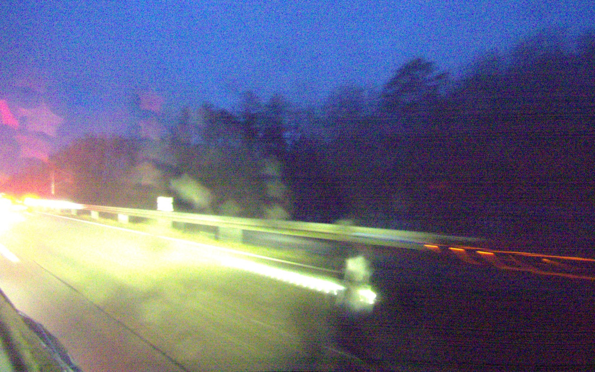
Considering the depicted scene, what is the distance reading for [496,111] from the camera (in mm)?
30301

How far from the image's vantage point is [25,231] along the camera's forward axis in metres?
12.1

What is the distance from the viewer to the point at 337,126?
3913 centimetres

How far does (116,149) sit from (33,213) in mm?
65845

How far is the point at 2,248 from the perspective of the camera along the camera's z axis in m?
8.16

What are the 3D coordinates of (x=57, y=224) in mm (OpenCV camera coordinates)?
(-10939, 1803, 14339)

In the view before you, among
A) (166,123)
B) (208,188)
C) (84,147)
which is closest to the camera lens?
(166,123)

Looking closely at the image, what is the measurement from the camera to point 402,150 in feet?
116

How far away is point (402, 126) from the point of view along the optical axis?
3604 centimetres

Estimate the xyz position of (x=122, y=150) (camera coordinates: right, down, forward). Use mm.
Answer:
(-43855, -8704, 79650)

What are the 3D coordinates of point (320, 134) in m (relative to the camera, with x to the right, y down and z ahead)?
(3.48, -6.21, 39.25)

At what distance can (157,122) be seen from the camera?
4951cm

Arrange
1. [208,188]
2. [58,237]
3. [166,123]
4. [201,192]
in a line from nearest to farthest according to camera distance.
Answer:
[58,237] → [166,123] → [208,188] → [201,192]

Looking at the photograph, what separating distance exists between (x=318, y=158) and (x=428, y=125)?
18248 millimetres

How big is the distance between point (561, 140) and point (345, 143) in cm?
2106

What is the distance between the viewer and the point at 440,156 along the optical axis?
104ft

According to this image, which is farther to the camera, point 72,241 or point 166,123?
point 166,123

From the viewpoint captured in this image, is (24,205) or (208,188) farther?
(208,188)

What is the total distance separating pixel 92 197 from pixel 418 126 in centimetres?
7592

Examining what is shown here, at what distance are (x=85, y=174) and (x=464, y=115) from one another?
258 ft

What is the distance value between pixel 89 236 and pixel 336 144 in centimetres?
2957

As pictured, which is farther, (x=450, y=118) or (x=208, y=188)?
(x=208, y=188)

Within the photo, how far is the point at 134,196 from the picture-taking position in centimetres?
5398
